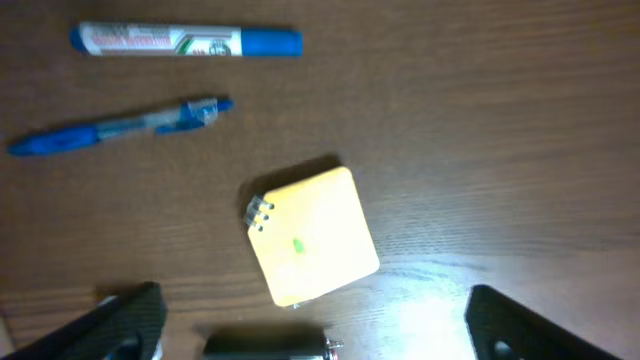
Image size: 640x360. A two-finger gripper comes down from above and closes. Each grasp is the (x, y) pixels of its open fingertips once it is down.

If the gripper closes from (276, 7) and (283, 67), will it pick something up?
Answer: No

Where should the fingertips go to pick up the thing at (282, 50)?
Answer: [[190, 9], [193, 73]]

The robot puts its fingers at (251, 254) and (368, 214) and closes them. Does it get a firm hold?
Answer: Yes

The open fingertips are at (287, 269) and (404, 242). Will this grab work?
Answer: No

